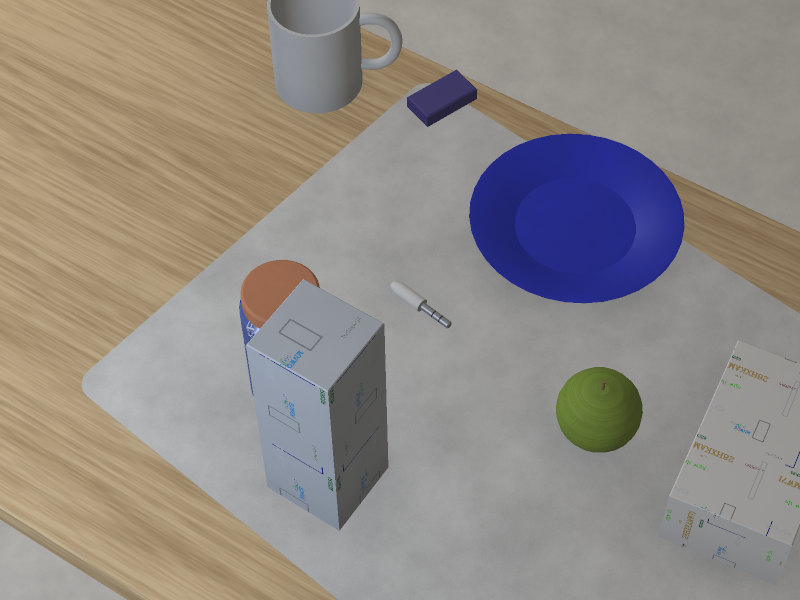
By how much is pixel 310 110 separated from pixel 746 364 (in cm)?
46.9

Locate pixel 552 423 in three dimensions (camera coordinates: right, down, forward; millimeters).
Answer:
(120, 97, 1309)

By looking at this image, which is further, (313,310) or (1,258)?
(1,258)

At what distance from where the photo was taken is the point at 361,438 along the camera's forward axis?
1.198 meters

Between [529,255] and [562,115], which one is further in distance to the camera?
[562,115]

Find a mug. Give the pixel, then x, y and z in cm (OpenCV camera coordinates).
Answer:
[325,57], at (-6.4, -21.0, 144.0)

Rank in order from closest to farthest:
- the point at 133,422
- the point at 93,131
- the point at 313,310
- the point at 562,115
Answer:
the point at 313,310 → the point at 133,422 → the point at 93,131 → the point at 562,115

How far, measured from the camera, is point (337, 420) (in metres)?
1.136

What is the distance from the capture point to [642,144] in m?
2.437

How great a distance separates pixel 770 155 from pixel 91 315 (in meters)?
1.334

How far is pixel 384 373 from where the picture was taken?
1.174 metres

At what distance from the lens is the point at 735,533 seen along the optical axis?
119.7 centimetres

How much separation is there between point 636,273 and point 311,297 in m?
0.350

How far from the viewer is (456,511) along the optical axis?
126.5 centimetres

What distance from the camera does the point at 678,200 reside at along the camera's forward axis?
1.414 m

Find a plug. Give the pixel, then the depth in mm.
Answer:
[417,302], 1363 mm

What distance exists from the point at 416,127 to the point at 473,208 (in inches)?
4.62

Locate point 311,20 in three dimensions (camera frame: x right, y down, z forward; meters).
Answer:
(-0.080, -0.253, 1.509)

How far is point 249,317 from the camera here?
121.5 centimetres
